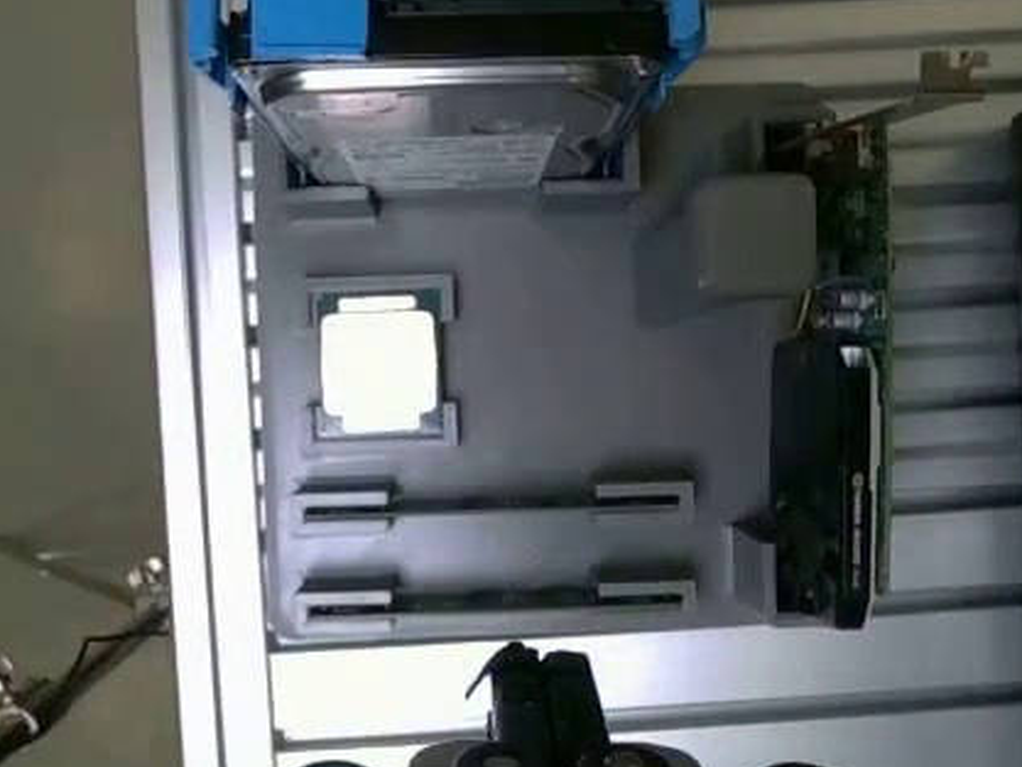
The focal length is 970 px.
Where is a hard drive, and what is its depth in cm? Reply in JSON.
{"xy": [400, 86], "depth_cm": 22.6}
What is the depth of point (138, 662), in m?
1.23
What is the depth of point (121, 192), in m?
1.22
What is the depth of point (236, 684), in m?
0.38
